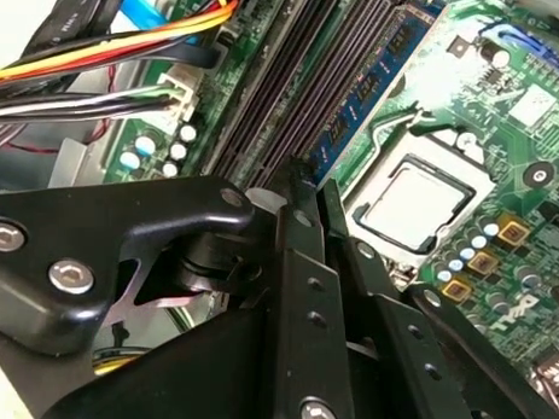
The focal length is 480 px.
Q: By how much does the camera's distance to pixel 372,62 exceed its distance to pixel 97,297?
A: 9.1 cm.
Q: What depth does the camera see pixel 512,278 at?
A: 22.4 cm.
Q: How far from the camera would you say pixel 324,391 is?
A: 7.0 cm.
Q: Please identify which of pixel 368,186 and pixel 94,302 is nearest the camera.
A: Pixel 94,302.
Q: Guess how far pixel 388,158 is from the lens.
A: 18.9 cm.
